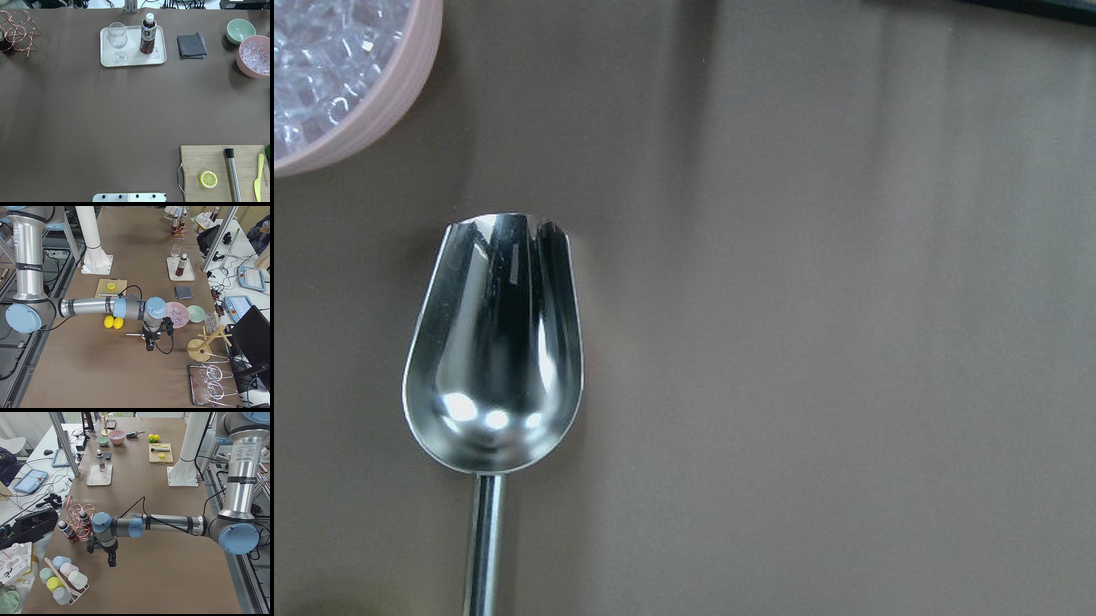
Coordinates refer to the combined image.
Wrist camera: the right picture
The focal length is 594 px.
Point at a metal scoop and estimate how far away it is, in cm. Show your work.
Position in the image: (497, 345)
Opposite edges: (402, 392), (566, 433)
Size in the image = √((566 − 402)² + (433 − 392)²) = 169 px
Physical size ≈ 8.9 cm
Distance from the camera = focal length × physical size ÷ size in the image = 594 × 8.9 ÷ 169 = 31.3 cm
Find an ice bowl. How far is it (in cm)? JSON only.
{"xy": [351, 77], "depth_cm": 28.5}
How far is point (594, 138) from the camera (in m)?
0.348
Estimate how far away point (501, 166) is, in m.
0.348
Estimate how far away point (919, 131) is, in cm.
35.0
